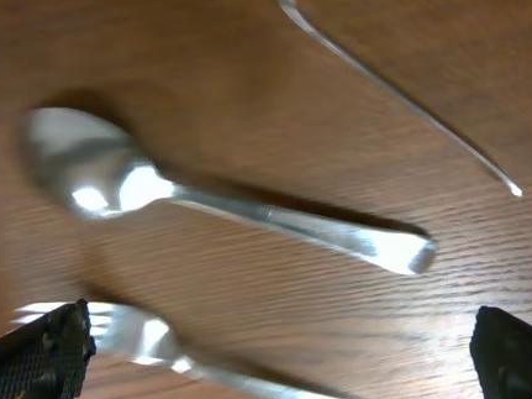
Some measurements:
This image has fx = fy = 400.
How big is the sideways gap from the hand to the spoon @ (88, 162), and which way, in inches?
left: 3.2
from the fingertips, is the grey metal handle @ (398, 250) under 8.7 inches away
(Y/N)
Y.
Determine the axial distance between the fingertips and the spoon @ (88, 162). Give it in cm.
8.7
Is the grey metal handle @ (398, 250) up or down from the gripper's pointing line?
down
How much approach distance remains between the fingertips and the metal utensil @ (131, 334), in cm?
7.0
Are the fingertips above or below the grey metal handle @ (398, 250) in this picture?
Below.
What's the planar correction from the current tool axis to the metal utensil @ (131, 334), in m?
left: 0.070, then down: 0.076
